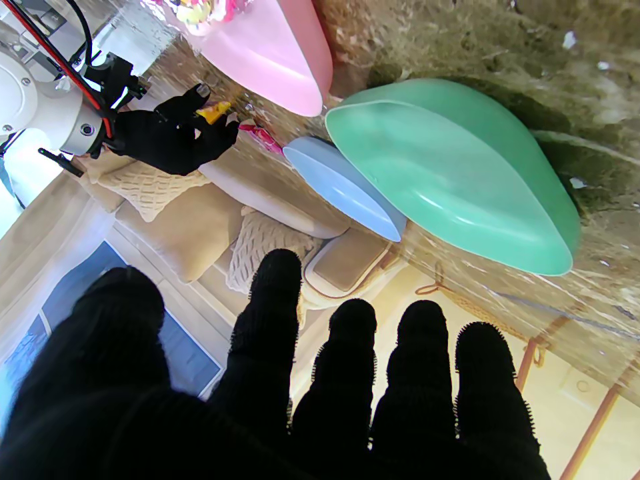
- Compute the depth of the point at (632, 107) in camera coordinates. Report lengths in metres. A rough figure will do. Tell me briefly.
- Along the camera's viewing axis, the point at (632, 107) is 0.11 m out.
- Give the depth of the point at (431, 21) relative to the camera. Report lengths in metres. A rough figure will do. Tell me briefly.
- From the viewpoint of this photo, the point at (431, 21) is 0.13 m away.
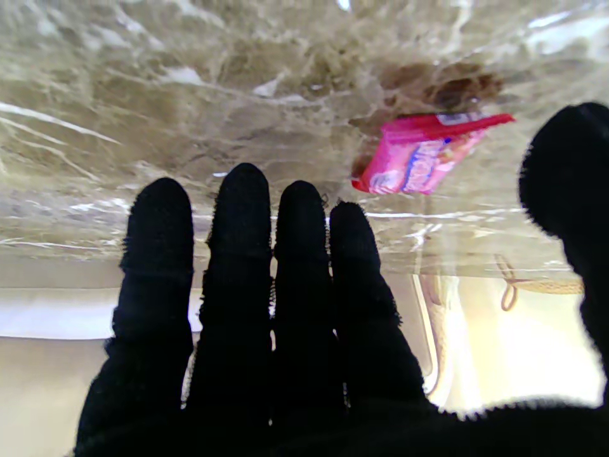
- Compute the depth of the point at (33, 284) in camera coordinates. Report lengths in metres. A rough figure will do. Tell me briefly.
- Along the camera's viewing axis, the point at (33, 284) is 0.34 m out.
- Give the depth of the point at (514, 43) relative to the camera. Report lengths in metres. A rough figure will do. Tell me briefly.
- From the viewpoint of this photo, the point at (514, 43) is 0.09 m away.
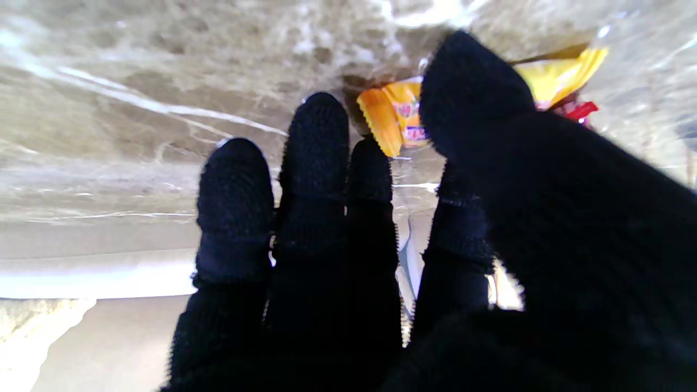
- Compute the depth of the point at (133, 120) in camera coordinates. Report lengths in metres. A rough figure will do. Tell me briefly.
- Along the camera's viewing axis, the point at (133, 120) is 0.11 m out.
- Give the depth of the point at (126, 372) relative to the camera. Report lengths in metres. A rough figure will do. Tell me briefly.
- From the viewpoint of this photo, the point at (126, 372) is 0.31 m away.
